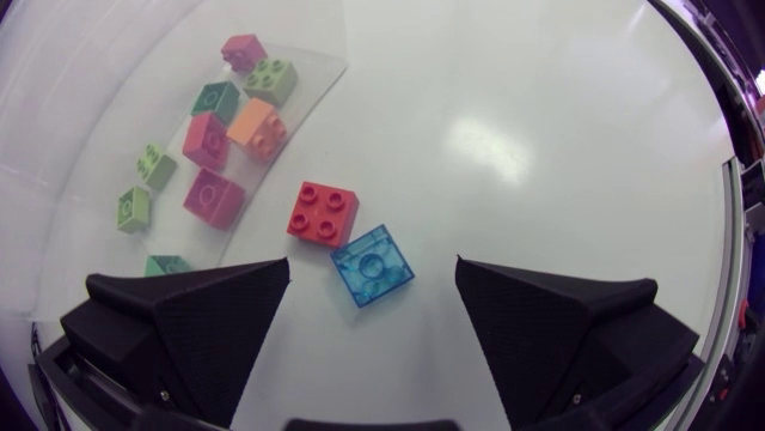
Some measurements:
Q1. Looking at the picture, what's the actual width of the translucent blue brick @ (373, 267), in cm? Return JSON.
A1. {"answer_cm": 3.1}

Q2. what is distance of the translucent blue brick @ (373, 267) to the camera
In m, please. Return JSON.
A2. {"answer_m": 0.131}

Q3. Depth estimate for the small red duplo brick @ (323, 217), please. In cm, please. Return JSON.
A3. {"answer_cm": 14.4}

